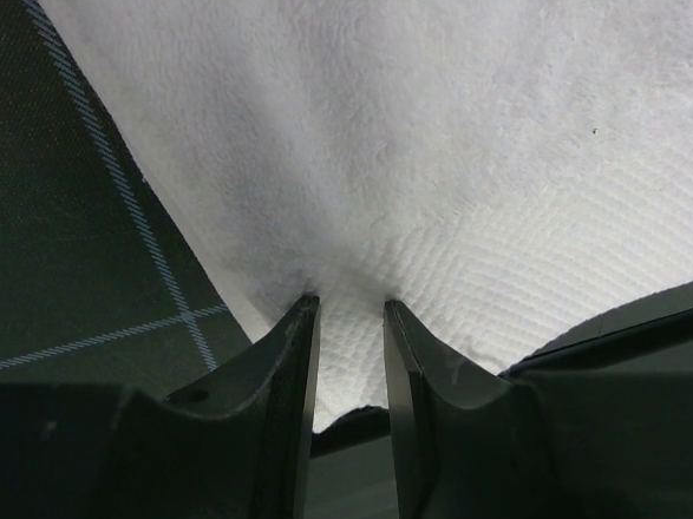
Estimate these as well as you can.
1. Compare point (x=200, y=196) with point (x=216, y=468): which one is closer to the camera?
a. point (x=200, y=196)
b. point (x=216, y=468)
b
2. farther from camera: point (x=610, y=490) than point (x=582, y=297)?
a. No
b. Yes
a
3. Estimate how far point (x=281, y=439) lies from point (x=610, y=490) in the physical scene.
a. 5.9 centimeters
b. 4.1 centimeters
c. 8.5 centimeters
a
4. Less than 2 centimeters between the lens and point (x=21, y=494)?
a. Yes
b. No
b
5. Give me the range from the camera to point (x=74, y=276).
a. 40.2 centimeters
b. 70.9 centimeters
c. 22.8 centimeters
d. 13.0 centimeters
d
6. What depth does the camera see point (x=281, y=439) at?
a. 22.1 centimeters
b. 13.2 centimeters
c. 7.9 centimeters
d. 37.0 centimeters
c
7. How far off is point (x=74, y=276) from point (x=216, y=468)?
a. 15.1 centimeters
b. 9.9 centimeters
b
